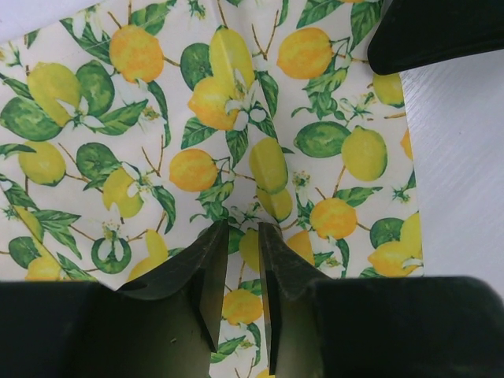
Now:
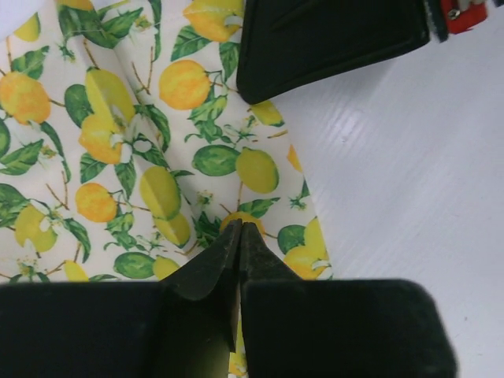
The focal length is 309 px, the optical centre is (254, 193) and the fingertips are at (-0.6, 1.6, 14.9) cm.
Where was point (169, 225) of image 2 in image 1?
[272, 198]
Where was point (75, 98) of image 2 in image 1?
[193, 58]
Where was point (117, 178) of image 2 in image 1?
[226, 145]
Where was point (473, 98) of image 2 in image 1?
out of view
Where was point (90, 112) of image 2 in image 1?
[209, 74]
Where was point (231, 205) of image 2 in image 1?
[327, 190]
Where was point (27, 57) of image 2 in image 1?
[149, 10]
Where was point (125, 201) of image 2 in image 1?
[229, 169]
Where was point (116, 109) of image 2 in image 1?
[239, 73]
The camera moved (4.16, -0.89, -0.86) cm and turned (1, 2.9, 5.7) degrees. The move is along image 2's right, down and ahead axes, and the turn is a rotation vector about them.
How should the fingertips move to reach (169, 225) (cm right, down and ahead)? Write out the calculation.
In image 1: (272, 198)
Lens distortion: small
With the camera's turn undone = (272, 198) rotated by (-1, -2.9, -5.7) degrees = (257, 202)
Shift in x = 257 - 169 = 88 px
Pixels from centre = 257 - 254 = 3 px
Depth = (focal length · move right - pixels from centre · move ahead) / shift = (309 · 4.16 - 3 · (-0.86)) / 88 = (1285.44 - (-2.58)) / 88 = 1288.02 / 88 = 14.6 cm
Right of the camera = (x - centre x) · depth / focal length = (169 - 254) · 14.6 / 309 = -4.0 cm
Down from the camera = (y - centre y) · depth / focal length = (225 - 193) · 14.6 / 309 = 1.5 cm
From the fingertips = (right, down, depth) - fingertips = (-4.0, 1.5, 14.6) - (-0.6, 1.6, 14.9) = (-3.4, -0.1, -0.3) cm
Between the fingers? maybe
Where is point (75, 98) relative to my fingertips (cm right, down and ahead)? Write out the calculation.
In image 1: (193, 58)
Lens distortion: small
With the camera's turn undone = (193, 58) rotated by (-1, -2.9, -5.7) degrees = (164, 70)
Shift in x = 164 - 75 = 89 px
Pixels from centre = 164 - 254 = -90 px
Depth = (focal length · move right - pixels from centre · move ahead) / shift = (309 · 4.16 - (-90) · (-0.86)) / 89 = (1285.44 - 77.4) / 89 = 1208.04 / 89 = 13.6 cm
Right of the camera = (x - centre x) · depth / focal length = (75 - 254) · 13.6 / 309 = -7.9 cm
Down from the camera = (y - centre y) · depth / focal length = (98 - 193) · 13.6 / 309 = -4.2 cm
From the fingertips = (right, down, depth) - fingertips = (-7.9, -4.2, 13.6) - (-0.6, 1.6, 14.9) = (-7.3, -5.8, -1.3) cm
Between the fingers? no
